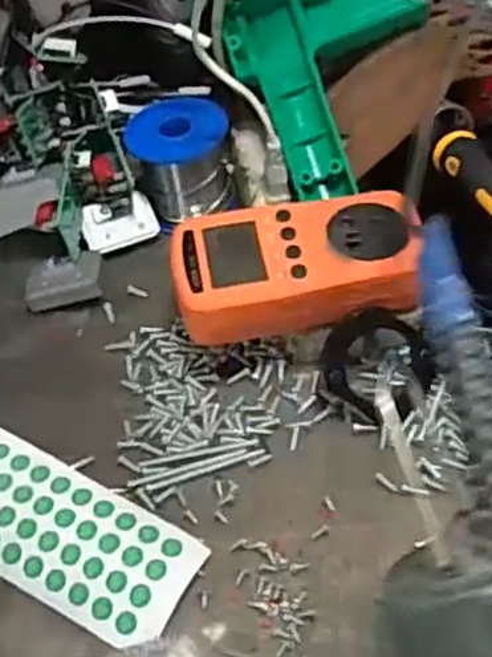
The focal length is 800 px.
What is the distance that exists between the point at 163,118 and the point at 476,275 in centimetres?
20.8

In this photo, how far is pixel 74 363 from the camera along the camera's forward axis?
1.483ft

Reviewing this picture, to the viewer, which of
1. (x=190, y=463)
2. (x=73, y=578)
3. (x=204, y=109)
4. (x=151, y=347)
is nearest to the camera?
(x=73, y=578)

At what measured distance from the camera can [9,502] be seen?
1.257 ft

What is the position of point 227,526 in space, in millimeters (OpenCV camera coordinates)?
(-9, 94, 382)

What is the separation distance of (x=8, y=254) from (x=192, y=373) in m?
0.155

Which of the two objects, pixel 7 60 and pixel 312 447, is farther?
pixel 7 60

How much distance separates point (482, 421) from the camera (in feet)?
0.594

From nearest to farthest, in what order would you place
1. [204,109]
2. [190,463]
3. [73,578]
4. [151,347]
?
[73,578] → [190,463] → [151,347] → [204,109]

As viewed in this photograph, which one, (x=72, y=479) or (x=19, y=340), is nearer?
(x=72, y=479)

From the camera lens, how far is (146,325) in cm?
46.1

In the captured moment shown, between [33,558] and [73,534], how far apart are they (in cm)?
2.1

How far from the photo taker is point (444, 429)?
40.8cm

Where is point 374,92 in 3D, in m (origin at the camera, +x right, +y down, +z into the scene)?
(0.075, -0.138, 0.472)

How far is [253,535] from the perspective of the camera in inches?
14.85

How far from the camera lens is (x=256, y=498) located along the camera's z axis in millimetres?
390

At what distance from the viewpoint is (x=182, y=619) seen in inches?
14.02

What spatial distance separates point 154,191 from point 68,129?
0.067 meters

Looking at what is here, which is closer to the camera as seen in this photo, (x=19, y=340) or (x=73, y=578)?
(x=73, y=578)

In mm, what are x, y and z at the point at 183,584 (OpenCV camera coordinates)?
(-28, 116, 361)

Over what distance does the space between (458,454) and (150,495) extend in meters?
0.153

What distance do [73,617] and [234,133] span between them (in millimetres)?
312

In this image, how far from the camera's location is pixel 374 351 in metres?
0.436
